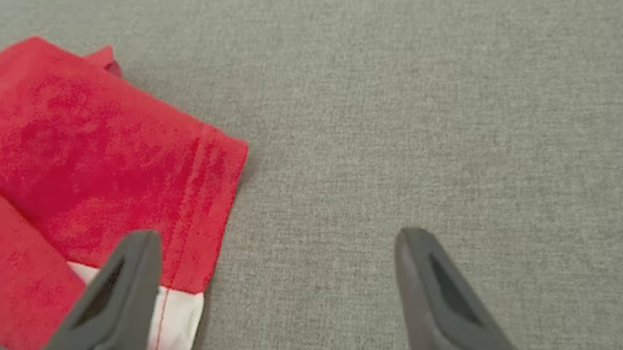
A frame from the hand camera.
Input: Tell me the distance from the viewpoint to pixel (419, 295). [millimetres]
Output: 93 millimetres.
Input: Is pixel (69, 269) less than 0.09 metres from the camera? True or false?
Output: False.
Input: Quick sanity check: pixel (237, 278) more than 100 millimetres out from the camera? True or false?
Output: True.
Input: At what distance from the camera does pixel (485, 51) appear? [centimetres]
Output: 24.2 centimetres.
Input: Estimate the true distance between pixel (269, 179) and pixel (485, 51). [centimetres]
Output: 10.2 centimetres.
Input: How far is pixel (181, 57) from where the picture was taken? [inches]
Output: 11.1 inches.
